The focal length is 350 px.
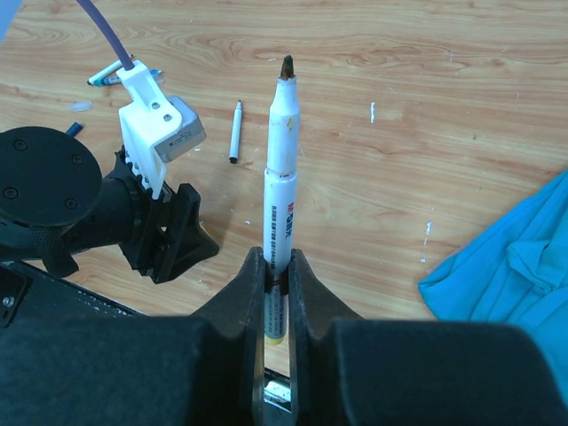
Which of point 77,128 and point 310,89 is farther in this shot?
point 77,128

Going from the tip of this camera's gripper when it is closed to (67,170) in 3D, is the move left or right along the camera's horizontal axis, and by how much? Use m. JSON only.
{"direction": "left", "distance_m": 0.114}

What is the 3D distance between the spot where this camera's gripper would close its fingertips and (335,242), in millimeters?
219

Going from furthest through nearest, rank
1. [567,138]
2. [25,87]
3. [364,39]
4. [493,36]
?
[25,87] > [364,39] > [493,36] > [567,138]

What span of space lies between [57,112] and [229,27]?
311 millimetres

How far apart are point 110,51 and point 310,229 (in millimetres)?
450

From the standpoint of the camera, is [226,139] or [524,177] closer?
[524,177]

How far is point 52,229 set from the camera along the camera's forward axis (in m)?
0.191

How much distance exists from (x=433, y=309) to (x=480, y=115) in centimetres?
20.4

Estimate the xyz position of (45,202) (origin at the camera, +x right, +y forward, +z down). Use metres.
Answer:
(-0.126, 0.182, -0.004)

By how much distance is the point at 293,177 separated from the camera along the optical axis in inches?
4.01

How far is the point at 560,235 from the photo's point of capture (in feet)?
0.858

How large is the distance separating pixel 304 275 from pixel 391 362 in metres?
0.079

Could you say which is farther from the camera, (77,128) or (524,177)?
(77,128)

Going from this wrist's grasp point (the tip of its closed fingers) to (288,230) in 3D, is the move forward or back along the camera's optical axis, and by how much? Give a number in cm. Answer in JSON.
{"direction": "back", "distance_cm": 3.4}

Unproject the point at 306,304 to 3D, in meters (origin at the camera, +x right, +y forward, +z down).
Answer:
(0.006, 0.087, 0.024)

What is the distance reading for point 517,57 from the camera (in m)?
0.354

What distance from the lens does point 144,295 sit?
41.0 centimetres

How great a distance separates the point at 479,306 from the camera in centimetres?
27.7

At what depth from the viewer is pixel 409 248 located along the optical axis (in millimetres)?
335

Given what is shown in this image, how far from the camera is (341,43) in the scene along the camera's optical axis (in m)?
0.423

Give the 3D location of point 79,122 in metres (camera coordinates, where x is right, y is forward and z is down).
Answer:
(-0.311, 0.527, -0.137)

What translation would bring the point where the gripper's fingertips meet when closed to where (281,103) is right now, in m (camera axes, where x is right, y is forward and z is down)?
(0.006, -0.062, -0.047)

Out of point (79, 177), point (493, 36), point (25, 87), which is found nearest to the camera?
point (79, 177)

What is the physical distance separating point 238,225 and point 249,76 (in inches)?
7.90

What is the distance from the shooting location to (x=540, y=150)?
1.061 feet

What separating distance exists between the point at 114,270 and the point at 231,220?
16.7 cm
